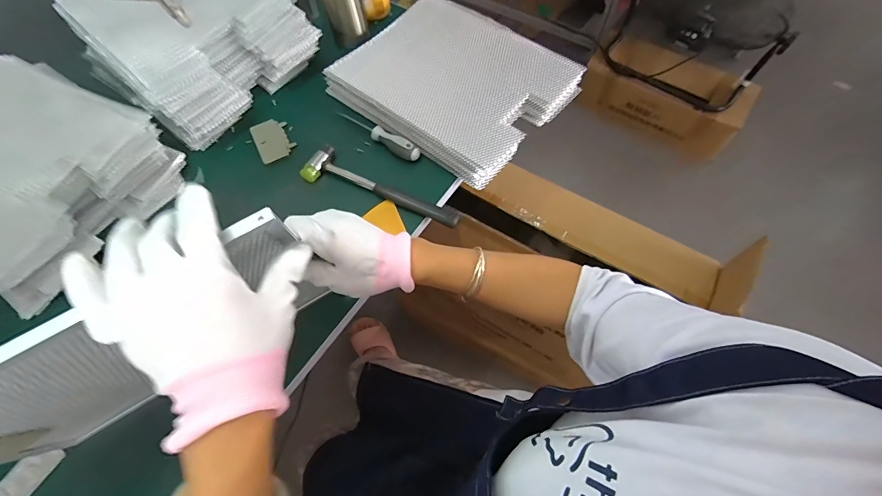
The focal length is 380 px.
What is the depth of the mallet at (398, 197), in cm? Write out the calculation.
Edge pixels: (305, 164), (460, 214)
Real size across the view ≈ 23.7 cm
Apparent size = √((460 - 305)² + (214 - 164)²) = 163 px
Depth = focal length × real size / apparent size = 380 × 23.7 / 163 = 55.3 cm
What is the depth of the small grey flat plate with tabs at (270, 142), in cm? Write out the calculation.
Edge pixels: (264, 121), (281, 158)
Real size across the view ≈ 6.5 cm
Apparent size = √((281 - 264)² + (158 - 121)²) = 41 px
Depth = focal length × real size / apparent size = 380 × 6.5 / 41 = 60.2 cm
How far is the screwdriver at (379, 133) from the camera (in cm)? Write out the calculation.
Edge pixels: (337, 112), (421, 154)
Real size across the view ≈ 14.7 cm
Apparent size = √((421 - 337)² + (154 - 112)²) = 94 px
Depth = focal length × real size / apparent size = 380 × 14.7 / 94 = 59.4 cm
